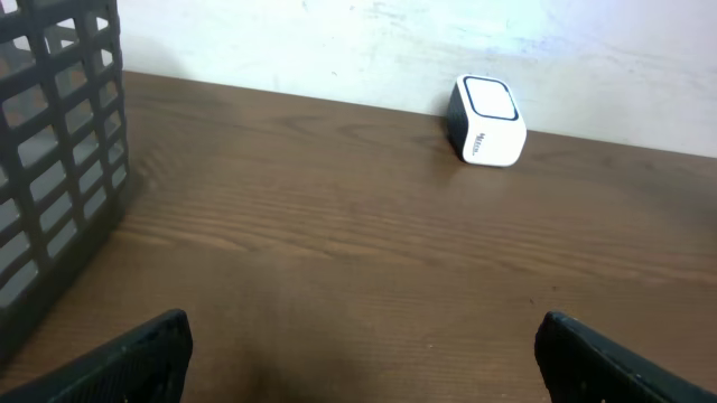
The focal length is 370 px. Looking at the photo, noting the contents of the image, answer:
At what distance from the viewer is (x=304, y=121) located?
0.52 meters

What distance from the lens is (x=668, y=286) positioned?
0.38m

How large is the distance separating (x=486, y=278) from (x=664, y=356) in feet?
0.51

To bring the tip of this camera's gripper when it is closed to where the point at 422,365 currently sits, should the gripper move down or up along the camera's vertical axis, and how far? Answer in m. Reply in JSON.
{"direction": "down", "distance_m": 0.084}

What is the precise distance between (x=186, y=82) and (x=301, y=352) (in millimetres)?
469

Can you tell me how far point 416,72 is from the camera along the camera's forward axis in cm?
57.8

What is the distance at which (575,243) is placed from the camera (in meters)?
0.41

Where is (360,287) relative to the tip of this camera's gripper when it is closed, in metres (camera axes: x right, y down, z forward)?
(0.000, 0.037, 0.211)

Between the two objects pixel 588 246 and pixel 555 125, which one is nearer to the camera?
pixel 588 246

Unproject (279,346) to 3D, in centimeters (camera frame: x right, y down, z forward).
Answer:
(-5.7, 10.0, 25.3)

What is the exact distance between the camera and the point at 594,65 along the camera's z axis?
1.928 feet

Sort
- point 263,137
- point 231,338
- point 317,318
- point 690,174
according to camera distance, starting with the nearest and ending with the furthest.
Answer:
point 231,338 → point 317,318 → point 263,137 → point 690,174

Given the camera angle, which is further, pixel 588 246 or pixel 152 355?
pixel 588 246

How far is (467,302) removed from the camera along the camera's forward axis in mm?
314

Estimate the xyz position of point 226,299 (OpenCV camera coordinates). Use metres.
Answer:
(-0.102, 0.074, 0.275)

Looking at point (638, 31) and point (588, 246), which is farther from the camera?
point (638, 31)

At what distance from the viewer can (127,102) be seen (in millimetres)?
471

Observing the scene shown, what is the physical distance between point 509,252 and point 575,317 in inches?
3.28

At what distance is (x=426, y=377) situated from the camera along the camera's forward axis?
25.5 centimetres

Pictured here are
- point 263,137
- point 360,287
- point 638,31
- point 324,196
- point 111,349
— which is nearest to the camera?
point 111,349

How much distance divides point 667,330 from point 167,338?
0.42 metres

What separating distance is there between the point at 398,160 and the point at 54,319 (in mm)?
373

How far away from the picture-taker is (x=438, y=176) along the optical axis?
0.47m

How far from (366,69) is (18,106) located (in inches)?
17.99

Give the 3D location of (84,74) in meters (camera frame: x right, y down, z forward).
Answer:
(-0.172, -0.080, 0.224)

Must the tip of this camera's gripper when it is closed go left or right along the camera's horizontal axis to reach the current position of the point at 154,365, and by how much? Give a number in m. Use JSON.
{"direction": "left", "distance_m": 0.047}

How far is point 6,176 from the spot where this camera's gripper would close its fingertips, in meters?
0.19
